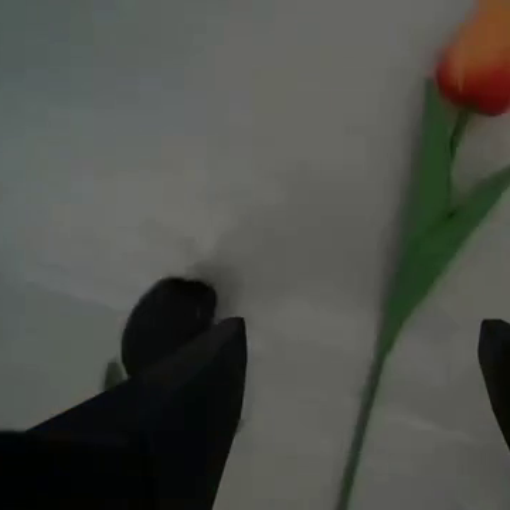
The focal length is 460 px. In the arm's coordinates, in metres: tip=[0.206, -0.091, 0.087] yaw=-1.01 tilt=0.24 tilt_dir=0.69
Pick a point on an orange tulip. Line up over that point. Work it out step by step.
Orange tulip: at (489, 53)
Spot straight below the gripper: (355, 272)
Gap right in the image ≈ 0.048 m
Gap up in the image ≈ 0.086 m
Image right, in the arm's axes = (cos(yaw), sin(yaw)) = (cos(-1.01), sin(-1.01)) = (0.532, -0.847)
Image up, in the arm's axes = (-sin(yaw), cos(yaw)) = (0.847, 0.532)
Move = gap right × image right + gap up × image up = 0.048 × (0.532, -0.847) + 0.086 × (0.847, 0.532) = (0.098, 0.005) m
Target = tip + move = (0.206, -0.091) + (0.098, 0.005) = (0.304, -0.086) m
Distance to move = √(0.098² + 0.005²) = 0.098 m
Lined up before the move (within 0.02 m)? 0.098 ≥ 0.02, so no
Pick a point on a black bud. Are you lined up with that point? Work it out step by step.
Black bud: at (169, 319)
Spot straight below the gripper: (355, 272)
Gap right in the image ≈ -0.073 m
Gap up in the image ≈ -0.014 m
Image right, in the arm's axes = (cos(yaw), sin(yaw)) = (cos(-1.01), sin(-1.01)) = (0.532, -0.847)
Image up, in the arm's axes = (-sin(yaw), cos(yaw)) = (0.847, 0.532)
Move = gap right × image right + gap up × image up = -0.073 × (0.532, -0.847) + (-0.014) × (0.847, 0.532) = (-0.051, 0.054) m
Target = tip + move = (0.206, -0.091) + (-0.051, 0.054) = (0.155, -0.037) m
Distance to move = √((-0.051)² + 0.054²) = 0.074 m
Lined up (within 0.02 m)? 0.074 ≥ 0.02, so no
